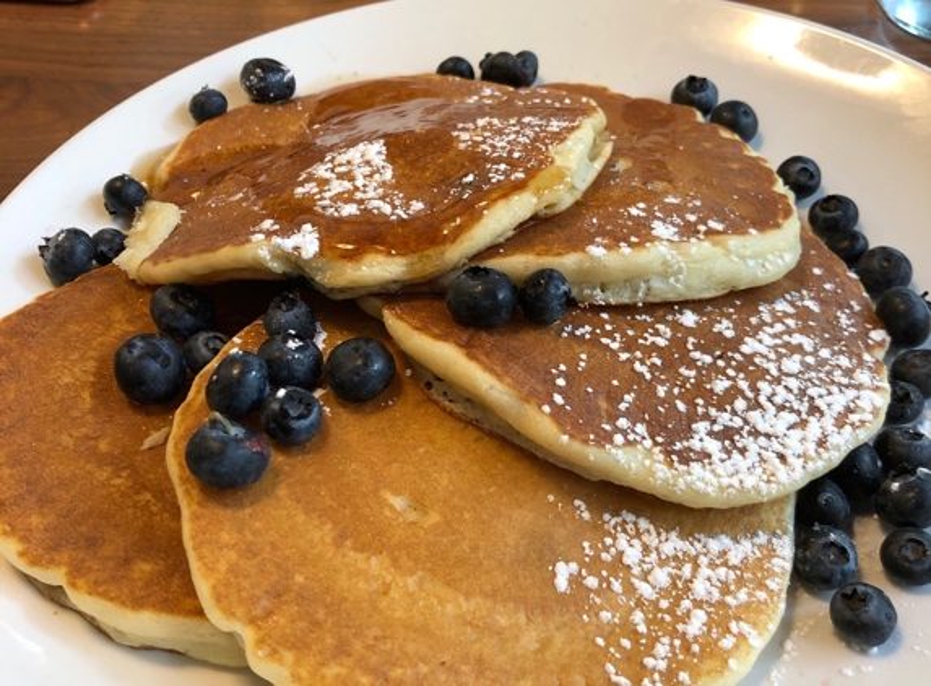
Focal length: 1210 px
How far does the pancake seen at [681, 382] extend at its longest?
0.101 m
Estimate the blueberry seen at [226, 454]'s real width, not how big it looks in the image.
0.016 m
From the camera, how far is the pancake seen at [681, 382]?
0.249 m
